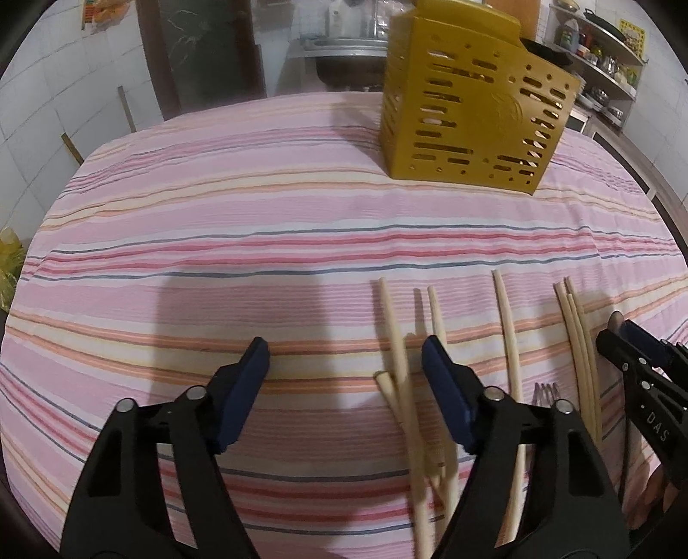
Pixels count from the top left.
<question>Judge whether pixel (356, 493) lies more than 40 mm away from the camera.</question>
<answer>Yes</answer>
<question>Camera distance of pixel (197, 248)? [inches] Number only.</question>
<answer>6.1</answer>
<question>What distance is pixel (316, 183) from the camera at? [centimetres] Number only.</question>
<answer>18.9</answer>
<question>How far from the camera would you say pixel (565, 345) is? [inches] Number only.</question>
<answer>4.7</answer>
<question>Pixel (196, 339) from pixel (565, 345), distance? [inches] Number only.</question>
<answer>8.5</answer>
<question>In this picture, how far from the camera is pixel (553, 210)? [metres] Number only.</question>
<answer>0.186</answer>
